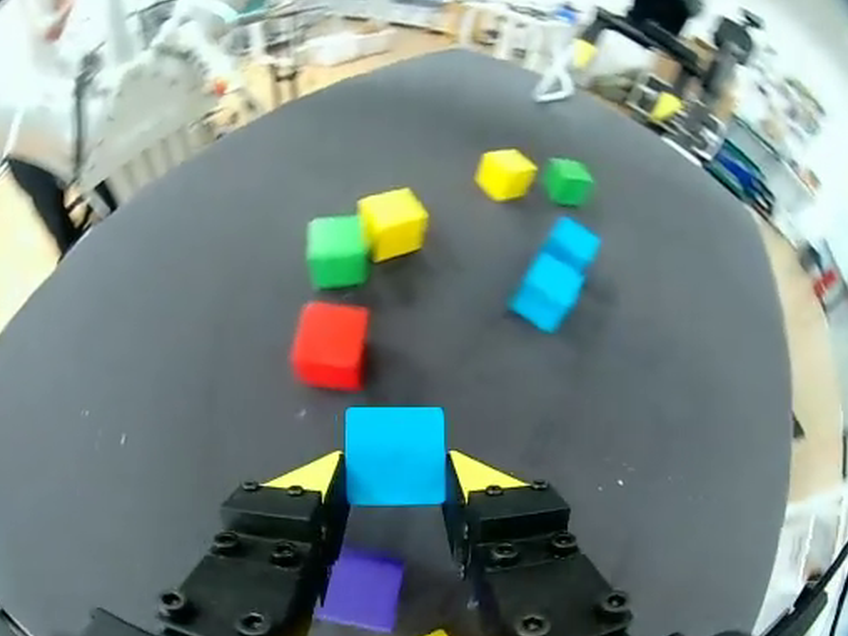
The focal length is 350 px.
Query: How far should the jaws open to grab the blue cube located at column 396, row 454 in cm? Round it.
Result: 3 centimeters.
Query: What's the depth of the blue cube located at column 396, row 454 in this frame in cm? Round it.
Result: 10 centimeters.
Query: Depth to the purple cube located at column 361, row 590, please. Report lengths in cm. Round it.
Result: 10 centimeters.
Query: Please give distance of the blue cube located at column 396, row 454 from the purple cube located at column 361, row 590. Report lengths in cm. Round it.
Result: 6 centimeters.
